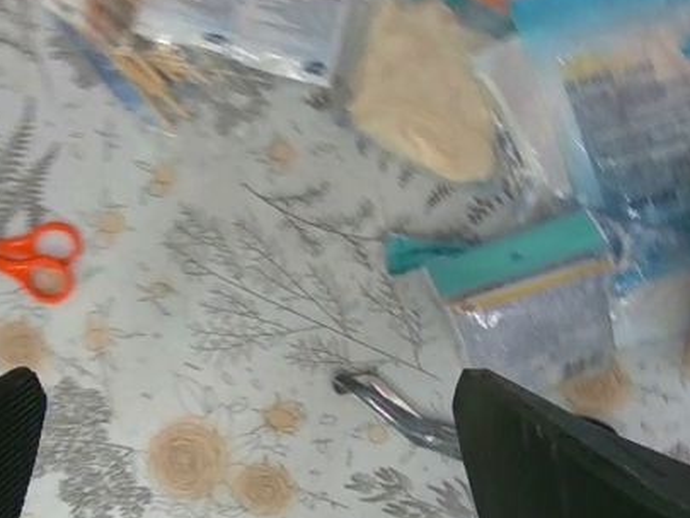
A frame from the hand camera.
### How far does the camera sit from the surface at x=479, y=266?
~34.1 centimeters

### depth from camera for the surface at x=488, y=41
~37.8 centimeters

### How far does the camera sit from the surface at x=28, y=149?
~36.8 centimeters

### depth of the surface at x=455, y=237
~37.9 centimeters

### Depth estimate for the surface at x=234, y=334, please.
~37.1 centimeters

